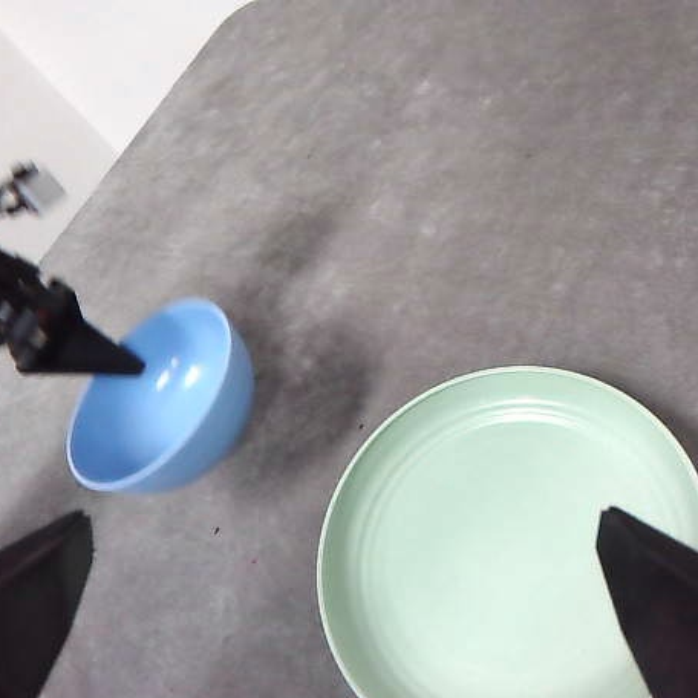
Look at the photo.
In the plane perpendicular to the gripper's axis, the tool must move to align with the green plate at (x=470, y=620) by 6.3 cm to the right and 17.3 cm down.
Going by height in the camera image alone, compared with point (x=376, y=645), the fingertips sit higher.
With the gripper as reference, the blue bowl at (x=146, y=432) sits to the left.
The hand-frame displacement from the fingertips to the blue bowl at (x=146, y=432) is 14.2 cm to the left, 15.2 cm down and 34.0 cm forward.
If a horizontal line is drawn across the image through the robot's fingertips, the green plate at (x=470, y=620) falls below it.
